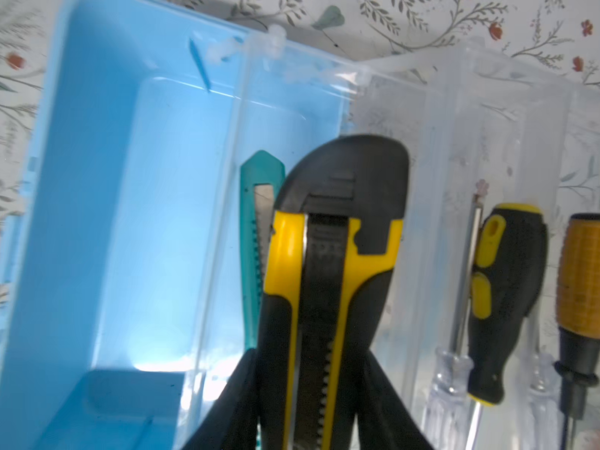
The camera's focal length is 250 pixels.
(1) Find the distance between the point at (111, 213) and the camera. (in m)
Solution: About 0.191 m from the camera.
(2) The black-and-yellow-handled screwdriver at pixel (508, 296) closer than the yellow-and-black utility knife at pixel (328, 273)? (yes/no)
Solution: no
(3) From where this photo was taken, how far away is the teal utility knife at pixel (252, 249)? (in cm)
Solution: Somewhere near 12.7 cm.
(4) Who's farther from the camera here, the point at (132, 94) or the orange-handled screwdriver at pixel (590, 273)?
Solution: I'd go with the point at (132, 94).
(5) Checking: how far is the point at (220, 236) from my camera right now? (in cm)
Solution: 20.9 cm or so.
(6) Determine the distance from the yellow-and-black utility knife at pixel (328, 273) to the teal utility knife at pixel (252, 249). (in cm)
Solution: roughly 6.4 cm
